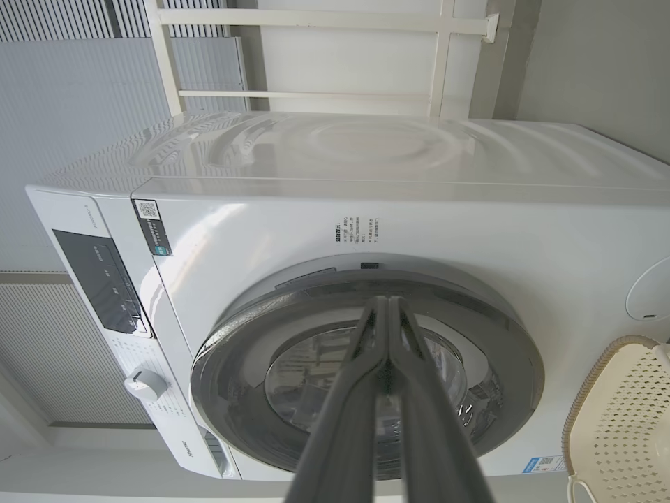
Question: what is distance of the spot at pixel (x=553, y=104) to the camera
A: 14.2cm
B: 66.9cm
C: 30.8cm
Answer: B

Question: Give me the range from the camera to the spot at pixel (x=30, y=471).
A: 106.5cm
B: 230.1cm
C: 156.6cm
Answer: C

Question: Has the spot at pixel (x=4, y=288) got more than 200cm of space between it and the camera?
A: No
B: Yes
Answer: A

